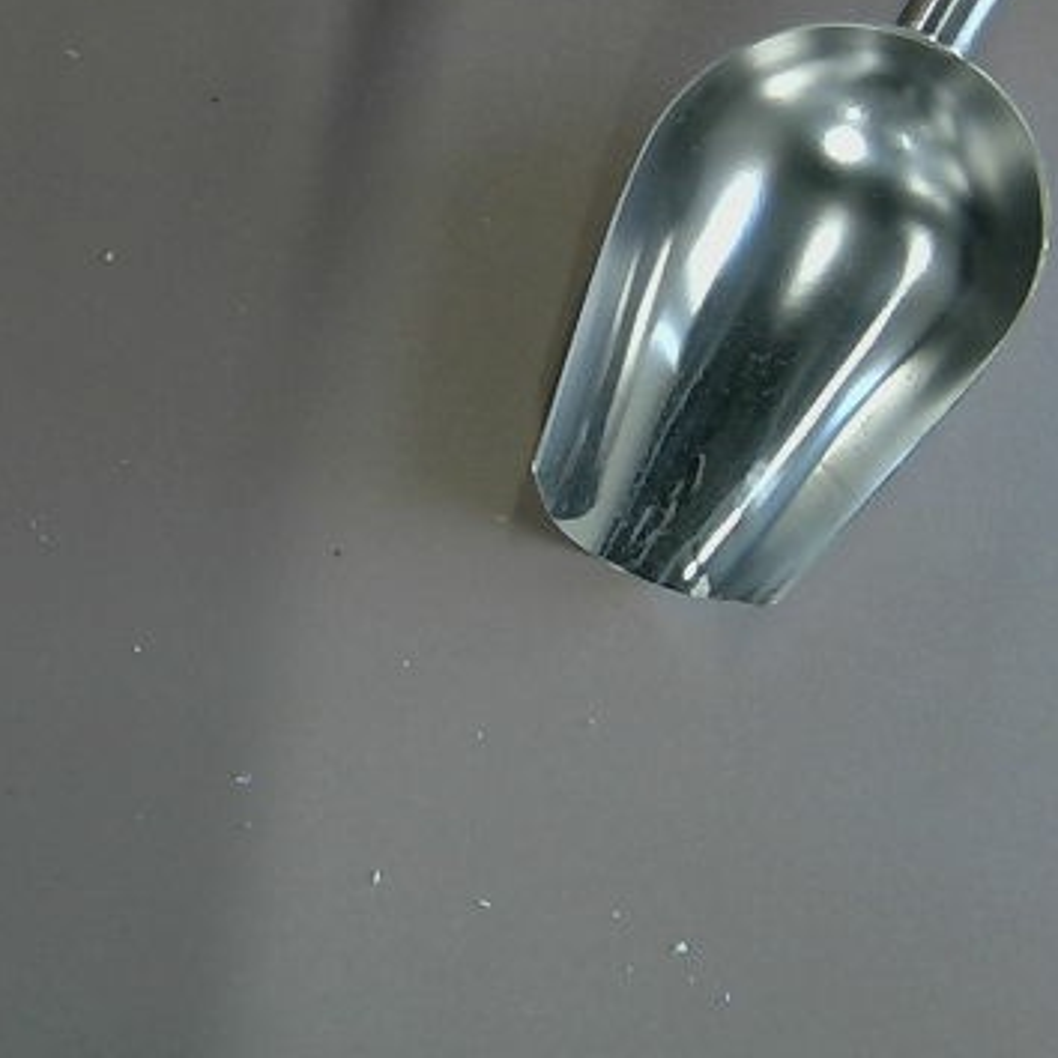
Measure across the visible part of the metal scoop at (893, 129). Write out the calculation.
True span ~ 7.9 cm
Opposite edges: (760, 40), (1046, 231)
Apparent span = sqrt((1046 - 760)**2 + (231 - 40)**2) = 344 px
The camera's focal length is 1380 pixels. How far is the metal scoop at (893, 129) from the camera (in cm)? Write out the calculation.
Distance from the camera = focal length * true span / apparent span = 1380 * 7.9 / 344 = 31.7 cm
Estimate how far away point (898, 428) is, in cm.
33.8
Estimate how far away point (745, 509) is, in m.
0.340
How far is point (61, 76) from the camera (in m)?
0.358
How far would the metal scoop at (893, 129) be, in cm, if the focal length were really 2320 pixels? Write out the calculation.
Distance from the camera = focal length * true span / apparent span = 2320 * 7.9 / 344 = 53.3 cm
